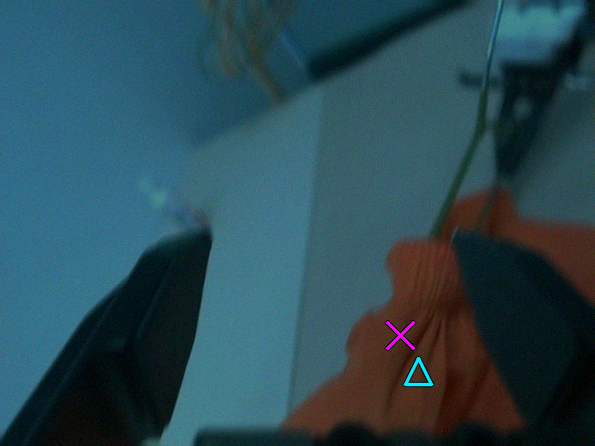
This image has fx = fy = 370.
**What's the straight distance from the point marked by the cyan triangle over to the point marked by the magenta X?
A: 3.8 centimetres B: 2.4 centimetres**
B: 2.4 centimetres

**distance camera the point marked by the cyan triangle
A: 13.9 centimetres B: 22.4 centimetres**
B: 22.4 centimetres

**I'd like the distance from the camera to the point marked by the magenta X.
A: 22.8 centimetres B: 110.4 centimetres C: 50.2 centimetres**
A: 22.8 centimetres

